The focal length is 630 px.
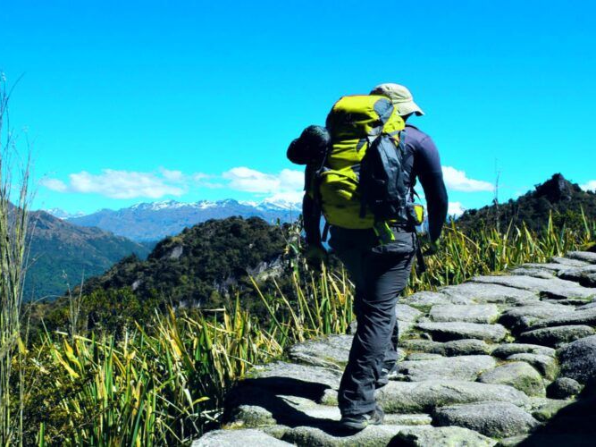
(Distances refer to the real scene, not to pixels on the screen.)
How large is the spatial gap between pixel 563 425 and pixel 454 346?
1.38 m

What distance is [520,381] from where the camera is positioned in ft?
10.9

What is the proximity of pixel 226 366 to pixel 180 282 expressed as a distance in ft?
132

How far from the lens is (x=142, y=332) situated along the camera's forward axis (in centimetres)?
435

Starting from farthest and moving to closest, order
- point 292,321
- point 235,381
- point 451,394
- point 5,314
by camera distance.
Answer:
1. point 292,321
2. point 235,381
3. point 451,394
4. point 5,314

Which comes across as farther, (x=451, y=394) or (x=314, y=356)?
(x=314, y=356)

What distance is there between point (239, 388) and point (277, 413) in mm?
456

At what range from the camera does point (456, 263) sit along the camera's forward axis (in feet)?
23.6

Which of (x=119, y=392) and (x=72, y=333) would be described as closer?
(x=119, y=392)

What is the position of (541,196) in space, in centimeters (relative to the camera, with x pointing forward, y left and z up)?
(2633, -1021, 115)

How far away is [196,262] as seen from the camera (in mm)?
49668

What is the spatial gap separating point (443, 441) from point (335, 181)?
3.96 feet

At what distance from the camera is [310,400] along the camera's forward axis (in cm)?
340

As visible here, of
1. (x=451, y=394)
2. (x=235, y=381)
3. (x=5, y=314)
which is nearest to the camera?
(x=5, y=314)

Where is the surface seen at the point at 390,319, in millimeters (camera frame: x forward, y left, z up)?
(3038, -447, -466)

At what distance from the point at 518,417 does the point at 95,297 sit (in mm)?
12360

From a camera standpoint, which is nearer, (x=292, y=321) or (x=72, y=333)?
(x=72, y=333)

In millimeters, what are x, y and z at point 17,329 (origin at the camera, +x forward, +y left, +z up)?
(2580, 1162, -438)

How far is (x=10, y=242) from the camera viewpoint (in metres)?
2.59

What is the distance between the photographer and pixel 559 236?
8.51 metres

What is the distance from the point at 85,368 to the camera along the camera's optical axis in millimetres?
4167

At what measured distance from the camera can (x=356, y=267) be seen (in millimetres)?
3070

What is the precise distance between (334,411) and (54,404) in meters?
1.48
